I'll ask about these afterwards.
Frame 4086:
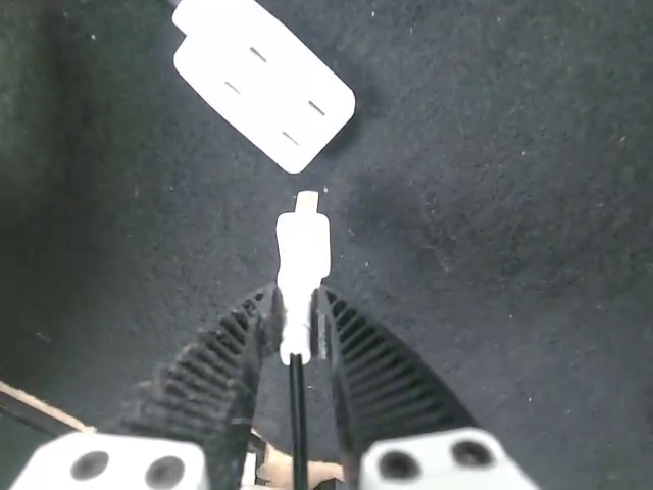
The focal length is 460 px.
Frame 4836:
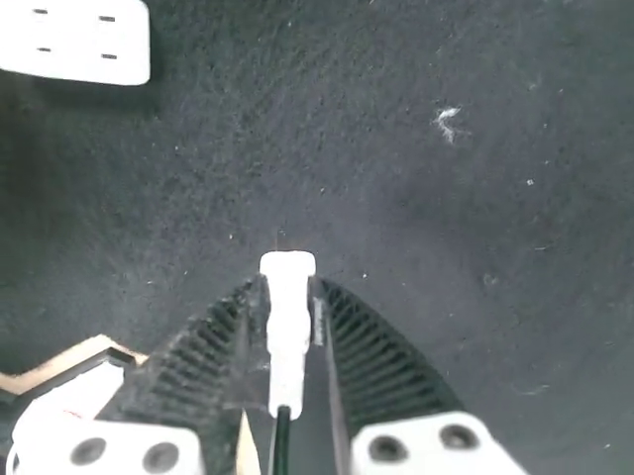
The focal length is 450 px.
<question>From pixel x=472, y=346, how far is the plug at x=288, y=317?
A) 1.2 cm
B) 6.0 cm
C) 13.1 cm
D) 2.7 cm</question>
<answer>C</answer>
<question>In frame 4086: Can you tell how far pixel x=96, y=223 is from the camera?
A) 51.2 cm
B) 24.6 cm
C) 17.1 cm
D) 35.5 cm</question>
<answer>C</answer>
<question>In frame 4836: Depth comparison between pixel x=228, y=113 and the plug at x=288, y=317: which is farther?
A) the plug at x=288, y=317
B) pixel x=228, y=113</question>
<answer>B</answer>
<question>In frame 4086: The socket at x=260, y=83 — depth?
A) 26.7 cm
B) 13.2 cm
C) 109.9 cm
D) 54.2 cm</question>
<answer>B</answer>
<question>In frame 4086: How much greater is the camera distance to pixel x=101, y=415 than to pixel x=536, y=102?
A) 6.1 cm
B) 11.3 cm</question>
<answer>A</answer>
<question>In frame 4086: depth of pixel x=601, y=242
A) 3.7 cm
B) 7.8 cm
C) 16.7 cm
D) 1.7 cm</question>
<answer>C</answer>
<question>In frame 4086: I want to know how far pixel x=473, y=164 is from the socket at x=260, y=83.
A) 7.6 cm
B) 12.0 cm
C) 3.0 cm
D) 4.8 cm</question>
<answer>A</answer>
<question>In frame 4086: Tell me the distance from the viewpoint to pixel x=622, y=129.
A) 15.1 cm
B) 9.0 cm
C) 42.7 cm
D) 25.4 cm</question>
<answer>A</answer>
